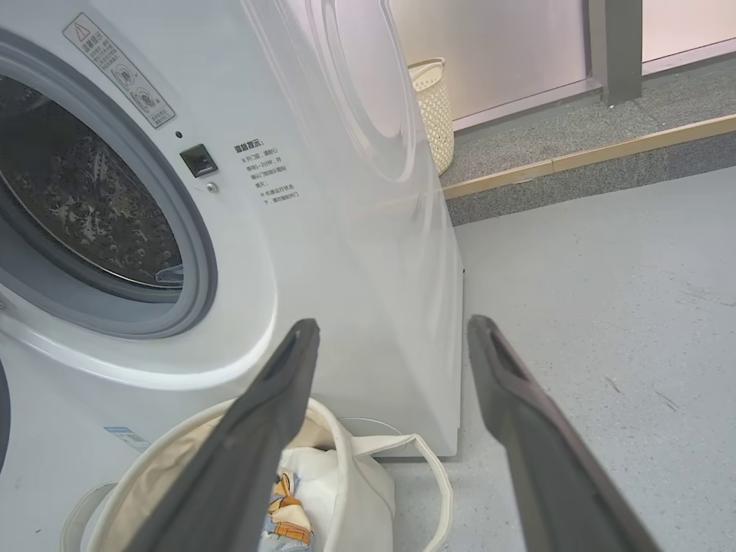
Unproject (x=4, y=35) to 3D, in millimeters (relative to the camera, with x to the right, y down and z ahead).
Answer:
(-262, -173, 270)

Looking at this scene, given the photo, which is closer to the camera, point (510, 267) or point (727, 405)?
point (727, 405)

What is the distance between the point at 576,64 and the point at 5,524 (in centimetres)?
180.7

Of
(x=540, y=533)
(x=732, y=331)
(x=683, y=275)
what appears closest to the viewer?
(x=540, y=533)

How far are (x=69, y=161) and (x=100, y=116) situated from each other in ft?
1.04

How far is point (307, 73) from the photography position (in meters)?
0.27

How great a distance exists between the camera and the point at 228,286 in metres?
0.39

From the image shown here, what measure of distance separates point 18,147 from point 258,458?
0.62 metres

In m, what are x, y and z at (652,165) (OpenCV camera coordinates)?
(0.633, -0.248, 0.797)

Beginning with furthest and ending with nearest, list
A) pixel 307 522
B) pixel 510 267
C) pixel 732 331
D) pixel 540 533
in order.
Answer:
pixel 510 267, pixel 732 331, pixel 307 522, pixel 540 533

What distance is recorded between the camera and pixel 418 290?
45.3 cm

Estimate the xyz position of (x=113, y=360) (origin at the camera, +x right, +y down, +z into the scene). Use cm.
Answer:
(-34.7, 11.5, 53.1)

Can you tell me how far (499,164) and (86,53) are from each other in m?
0.86

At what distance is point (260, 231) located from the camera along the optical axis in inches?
12.38

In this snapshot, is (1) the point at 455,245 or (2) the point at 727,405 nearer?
(2) the point at 727,405

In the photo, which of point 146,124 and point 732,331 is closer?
point 146,124

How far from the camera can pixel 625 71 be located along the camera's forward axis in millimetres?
911

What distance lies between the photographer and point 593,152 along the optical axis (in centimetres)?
81.2

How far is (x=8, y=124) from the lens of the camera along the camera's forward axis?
46.8 centimetres

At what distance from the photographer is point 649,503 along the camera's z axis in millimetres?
395

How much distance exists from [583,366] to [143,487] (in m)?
0.61

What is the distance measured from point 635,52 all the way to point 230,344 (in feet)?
3.70

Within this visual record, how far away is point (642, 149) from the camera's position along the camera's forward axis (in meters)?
0.78
